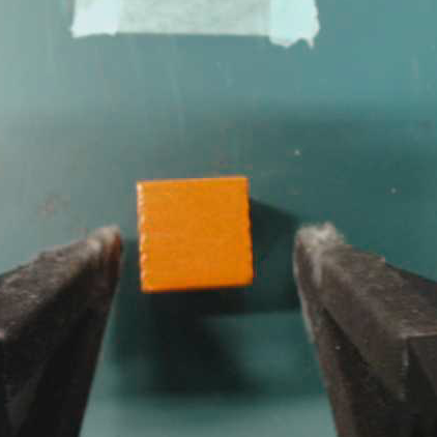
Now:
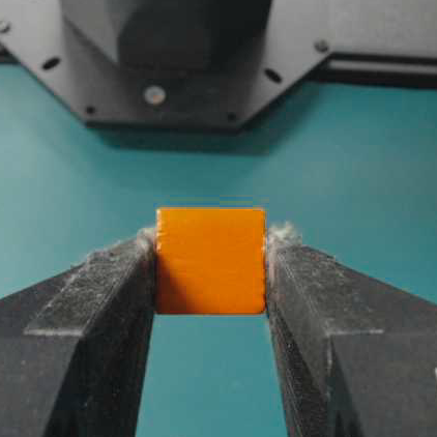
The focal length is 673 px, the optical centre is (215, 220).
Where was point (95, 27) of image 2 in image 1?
out of view
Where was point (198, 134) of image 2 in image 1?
out of view
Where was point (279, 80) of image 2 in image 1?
out of view
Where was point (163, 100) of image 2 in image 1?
out of view
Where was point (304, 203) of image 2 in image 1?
out of view
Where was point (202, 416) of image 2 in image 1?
out of view
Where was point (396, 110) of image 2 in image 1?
out of view
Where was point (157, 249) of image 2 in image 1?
moved
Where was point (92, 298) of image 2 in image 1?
on the gripper
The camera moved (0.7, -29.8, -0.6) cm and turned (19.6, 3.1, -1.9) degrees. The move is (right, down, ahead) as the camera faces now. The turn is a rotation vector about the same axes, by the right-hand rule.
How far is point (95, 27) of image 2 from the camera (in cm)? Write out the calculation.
Match in image 1: out of view, so can't triangulate
Depth by eye: about 33.9 cm
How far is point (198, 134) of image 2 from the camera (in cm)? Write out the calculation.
Match in image 1: out of view, so can't triangulate
Depth by eye: about 36.4 cm
